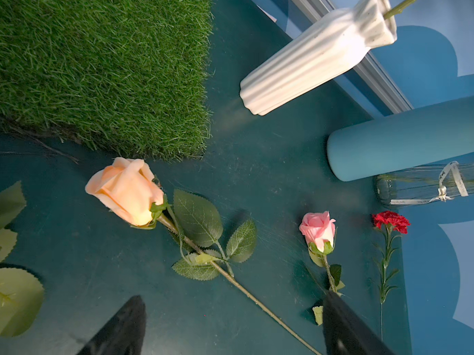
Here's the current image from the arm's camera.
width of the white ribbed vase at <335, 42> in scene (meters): 0.05
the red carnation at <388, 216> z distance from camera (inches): 19
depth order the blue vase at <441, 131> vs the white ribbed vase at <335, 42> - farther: blue vase
